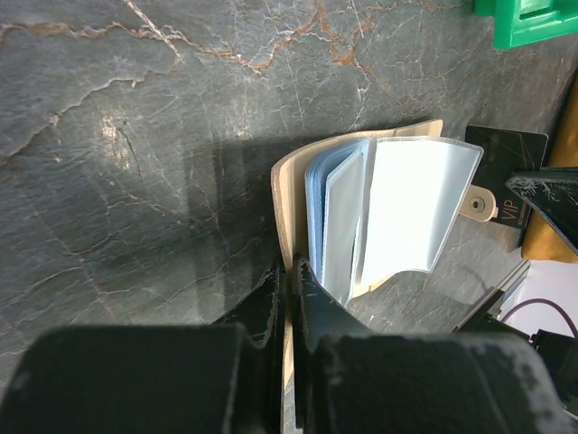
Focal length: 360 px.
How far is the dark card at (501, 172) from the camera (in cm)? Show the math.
Physical size ≈ 7.3 cm
Opposite edges: (496, 222), (507, 130)
Apparent size = √((507 - 496)² + (222 - 130)²) = 93 px
Depth = focal length × physical size / apparent size = 360 × 7.3 / 93 = 28.3 cm
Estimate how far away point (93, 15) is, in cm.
8.8
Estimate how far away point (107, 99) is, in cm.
9.6
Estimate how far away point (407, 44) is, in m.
0.184
